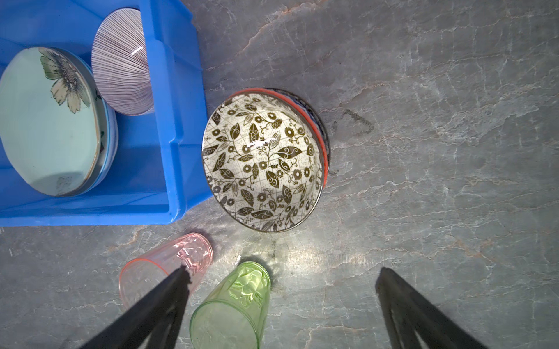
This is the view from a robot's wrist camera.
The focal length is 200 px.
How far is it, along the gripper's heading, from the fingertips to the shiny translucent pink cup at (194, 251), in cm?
13.5 centimeters
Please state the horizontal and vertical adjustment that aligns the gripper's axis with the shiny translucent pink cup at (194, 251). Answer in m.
Left 0.121 meters / down 0.132 meters
